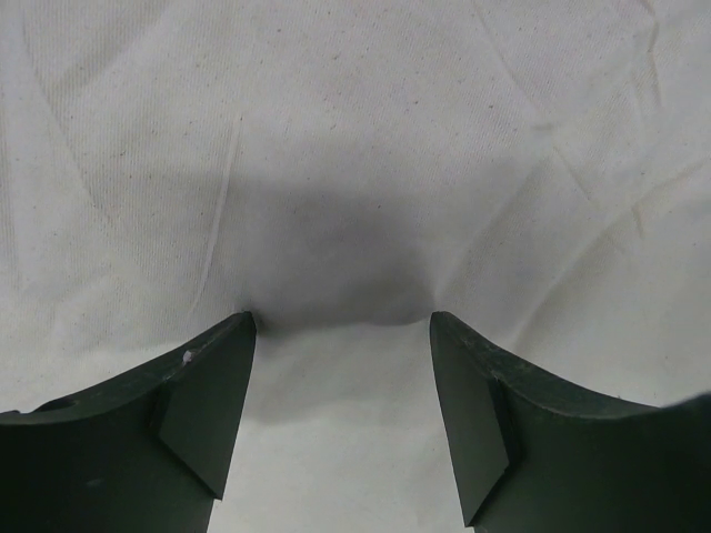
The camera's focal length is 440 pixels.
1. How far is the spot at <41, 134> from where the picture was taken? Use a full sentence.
Looking through the camera, the spot at <41, 134> is about 11.2 centimetres away.
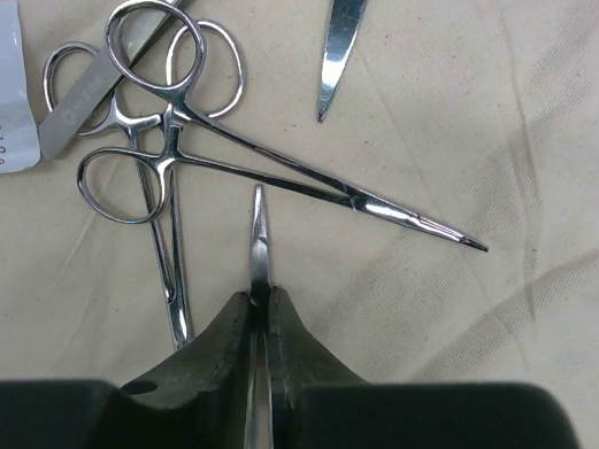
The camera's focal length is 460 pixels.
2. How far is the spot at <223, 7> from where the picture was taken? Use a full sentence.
Looking through the camera, the spot at <223, 7> is about 13.3 centimetres away.
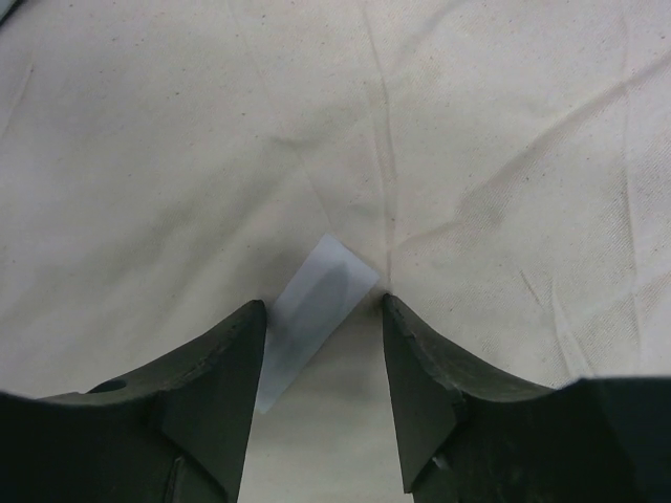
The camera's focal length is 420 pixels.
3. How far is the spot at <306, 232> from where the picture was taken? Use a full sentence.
Looking through the camera, the spot at <306, 232> is about 14.0 centimetres away.
